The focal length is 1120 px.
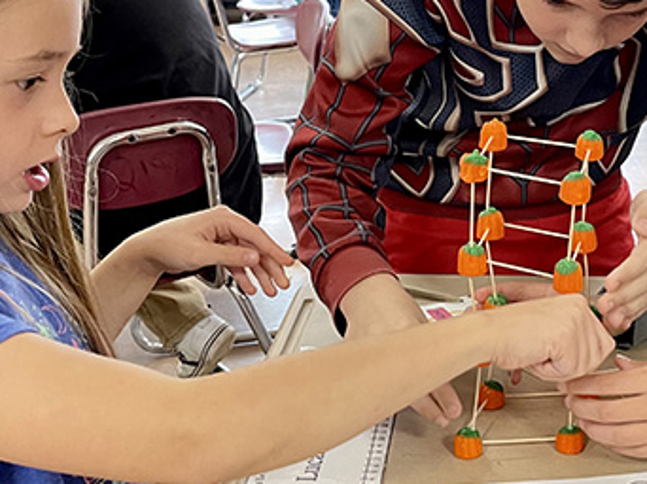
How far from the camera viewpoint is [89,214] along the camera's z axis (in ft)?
7.54

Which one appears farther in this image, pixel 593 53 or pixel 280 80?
pixel 280 80

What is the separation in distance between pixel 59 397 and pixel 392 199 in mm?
732

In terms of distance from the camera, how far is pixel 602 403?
96 centimetres

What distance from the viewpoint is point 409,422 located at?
1.07 metres

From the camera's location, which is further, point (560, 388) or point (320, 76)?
point (320, 76)

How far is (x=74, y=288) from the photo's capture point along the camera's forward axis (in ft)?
3.93

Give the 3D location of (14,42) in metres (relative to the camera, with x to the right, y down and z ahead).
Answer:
(-0.25, -0.17, 0.97)

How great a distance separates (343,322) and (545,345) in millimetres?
338

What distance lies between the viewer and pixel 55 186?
47.7 inches

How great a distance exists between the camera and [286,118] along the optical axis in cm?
481

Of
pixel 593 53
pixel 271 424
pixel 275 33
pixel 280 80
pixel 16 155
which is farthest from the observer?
pixel 280 80

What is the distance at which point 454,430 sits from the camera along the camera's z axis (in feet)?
3.43

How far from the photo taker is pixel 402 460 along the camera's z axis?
1.00 m

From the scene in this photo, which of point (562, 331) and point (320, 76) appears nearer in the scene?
point (562, 331)

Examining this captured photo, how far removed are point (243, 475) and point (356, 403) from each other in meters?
0.10

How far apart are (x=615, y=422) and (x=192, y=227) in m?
0.58

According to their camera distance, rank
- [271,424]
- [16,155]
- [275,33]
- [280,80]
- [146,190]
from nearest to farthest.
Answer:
[271,424]
[16,155]
[146,190]
[275,33]
[280,80]

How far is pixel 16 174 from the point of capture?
103 cm

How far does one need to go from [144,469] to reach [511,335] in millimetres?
305

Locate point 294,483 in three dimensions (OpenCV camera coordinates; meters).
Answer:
(-0.02, 0.21, 0.98)

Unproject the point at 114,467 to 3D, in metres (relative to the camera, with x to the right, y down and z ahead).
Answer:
(-0.15, 0.16, 0.83)

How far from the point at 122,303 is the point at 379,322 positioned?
40 centimetres
